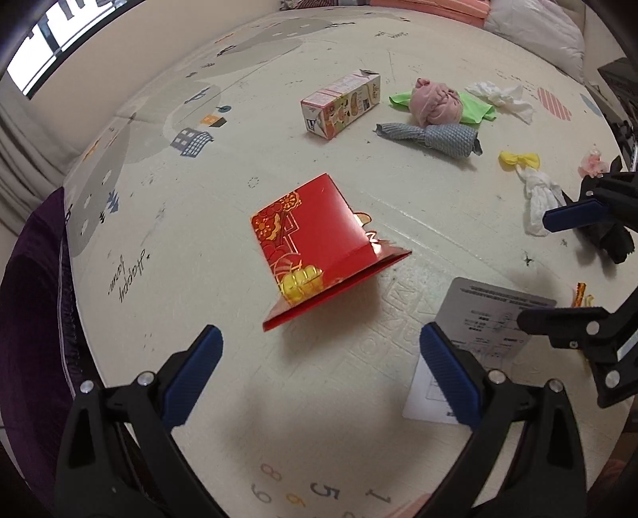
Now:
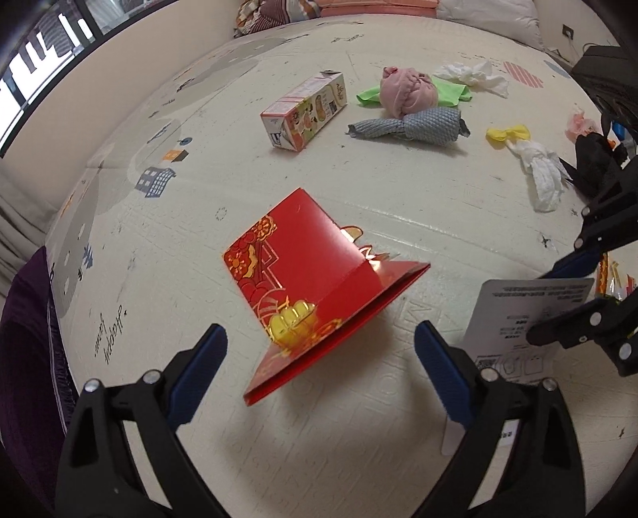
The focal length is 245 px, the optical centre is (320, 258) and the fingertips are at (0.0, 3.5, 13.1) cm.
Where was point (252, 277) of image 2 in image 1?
[274, 240]
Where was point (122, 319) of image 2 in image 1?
[143, 262]
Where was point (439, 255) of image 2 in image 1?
[430, 250]
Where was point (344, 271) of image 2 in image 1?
[350, 248]
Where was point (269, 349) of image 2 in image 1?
[279, 301]
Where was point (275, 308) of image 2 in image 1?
[289, 268]
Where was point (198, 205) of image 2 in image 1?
[233, 171]
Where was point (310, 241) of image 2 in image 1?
[327, 219]
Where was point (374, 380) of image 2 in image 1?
[358, 340]
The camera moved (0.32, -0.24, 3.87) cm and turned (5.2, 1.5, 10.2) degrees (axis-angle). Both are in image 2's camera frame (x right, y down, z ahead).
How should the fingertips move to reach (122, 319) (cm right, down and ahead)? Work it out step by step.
Same point in image 1: (143, 262)
Lens distortion: too large to triangulate
Estimated depth ≈ 20.9 cm
Right of the camera ≈ -23.1 cm
Down from the camera ≈ 7.2 cm
Offset = (right, down, depth) - fingertips = (-23.1, 7.2, 20.9) - (0.0, 3.5, 13.1) = (-23.1, 3.7, 7.8) cm
Between the fingers? no
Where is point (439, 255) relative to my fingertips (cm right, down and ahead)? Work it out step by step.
Same point in image 1: (430, 250)
Lens distortion: small
Corrected for the turn = (430, 250) rotated by (-5.2, -1.5, -10.2) degrees = (421, 254)
Disparity in x = 421 - 439 = -18 px
Pixels from centre = 421 - 320 = 101 px
Depth = (focal length · move right - pixels from centre · move ahead) / disparity = (245 · 0.32 - 101 · 3.87) / (-18) = (78.4 - 390.87) / (-18) = -312.47 / (-18) = 17.4 cm
Right of the camera ≈ 9.2 cm
Down from the camera ≈ -0.2 cm
Offset = (right, down, depth) - fingertips = (9.2, -0.2, 17.4) - (0.0, 3.5, 13.1) = (9.2, -3.7, 4.3) cm
Between the fingers? no
